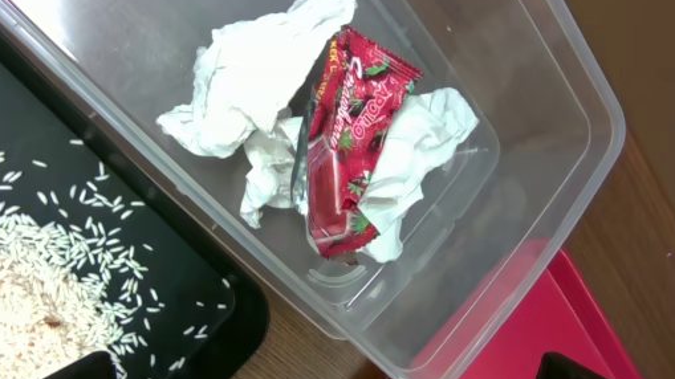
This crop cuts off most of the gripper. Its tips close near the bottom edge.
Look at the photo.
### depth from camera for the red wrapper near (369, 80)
9.5 inches.

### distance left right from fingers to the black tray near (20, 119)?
5.9 inches left.

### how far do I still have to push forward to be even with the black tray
5.5 inches.

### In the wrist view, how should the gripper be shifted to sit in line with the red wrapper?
0.9 inches right, 1.5 inches up.

